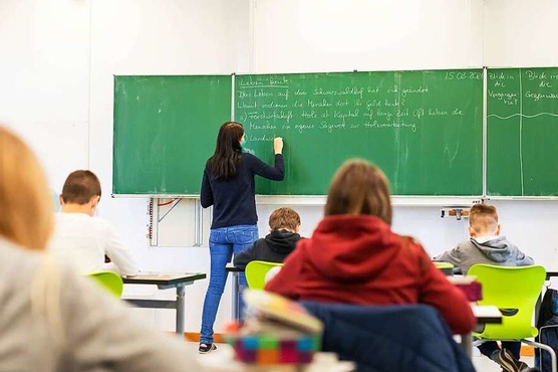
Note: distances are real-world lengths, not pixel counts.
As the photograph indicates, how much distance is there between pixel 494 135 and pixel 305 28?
1.62 meters

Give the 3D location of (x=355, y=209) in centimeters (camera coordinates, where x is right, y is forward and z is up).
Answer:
(20, 204, -6)

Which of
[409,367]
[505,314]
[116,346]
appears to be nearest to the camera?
[116,346]

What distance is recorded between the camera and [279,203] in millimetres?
5762

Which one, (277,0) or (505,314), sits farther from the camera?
(277,0)

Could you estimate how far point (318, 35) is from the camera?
583cm

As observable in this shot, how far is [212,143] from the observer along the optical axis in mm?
5816

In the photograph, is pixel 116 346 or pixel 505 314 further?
pixel 505 314

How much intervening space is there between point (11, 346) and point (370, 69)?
5.04 meters

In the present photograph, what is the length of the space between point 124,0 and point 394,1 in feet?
7.14

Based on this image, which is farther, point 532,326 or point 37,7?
point 37,7

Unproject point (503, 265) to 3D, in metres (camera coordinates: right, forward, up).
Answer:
(1.19, 4.08, -0.43)

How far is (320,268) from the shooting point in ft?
6.39

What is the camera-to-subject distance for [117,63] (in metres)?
6.21

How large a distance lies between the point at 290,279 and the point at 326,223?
18 centimetres

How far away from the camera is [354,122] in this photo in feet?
18.5

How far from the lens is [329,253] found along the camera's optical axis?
76.0 inches

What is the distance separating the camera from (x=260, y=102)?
5774 mm

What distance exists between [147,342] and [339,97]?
4811mm

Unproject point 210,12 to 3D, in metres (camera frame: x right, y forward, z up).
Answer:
(-0.55, 6.08, 1.38)

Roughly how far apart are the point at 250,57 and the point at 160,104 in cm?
78

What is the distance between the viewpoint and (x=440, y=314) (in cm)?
198

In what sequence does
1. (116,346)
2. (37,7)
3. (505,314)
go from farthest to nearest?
(37,7) > (505,314) > (116,346)
